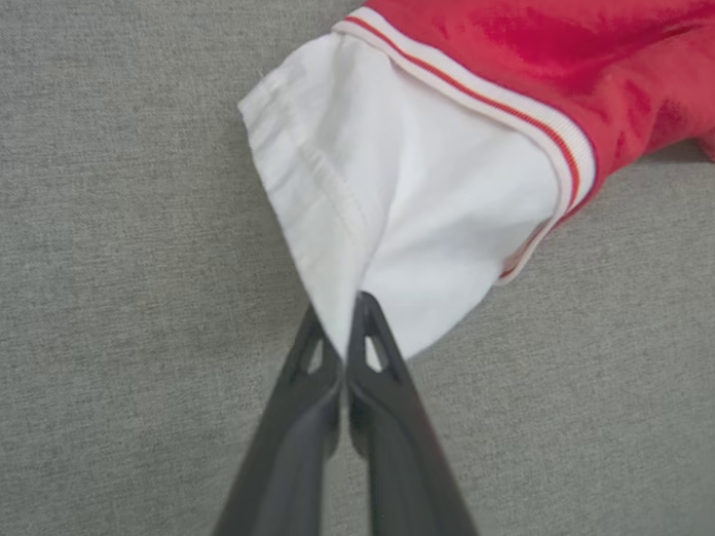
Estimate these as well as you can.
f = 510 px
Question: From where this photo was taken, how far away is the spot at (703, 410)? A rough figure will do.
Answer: 254 mm

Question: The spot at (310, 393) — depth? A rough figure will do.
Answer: 80 mm

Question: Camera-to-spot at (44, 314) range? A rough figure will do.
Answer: 161 mm

